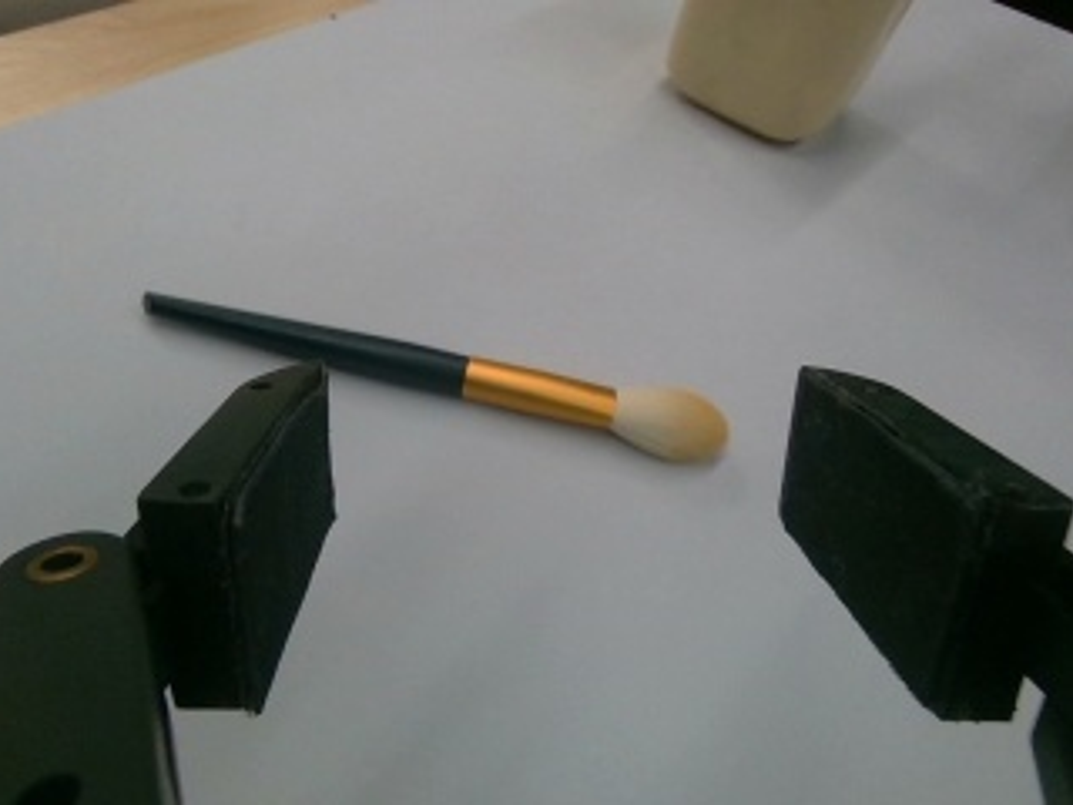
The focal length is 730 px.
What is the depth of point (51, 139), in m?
0.28
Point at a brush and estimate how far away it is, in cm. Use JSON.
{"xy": [665, 420], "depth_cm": 21.6}
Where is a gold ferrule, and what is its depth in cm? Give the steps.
Location: (524, 390)
Endpoints: (468, 376), (615, 412)
Size in the image = √((615 − 468)² + (412 − 376)²) = 151 px
Real size ≈ 4.5 cm
Depth = focal length × real size ÷ size in the image = 730 × 4.5 ÷ 151 = 21.8 cm
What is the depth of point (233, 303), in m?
0.24
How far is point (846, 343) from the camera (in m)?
0.27
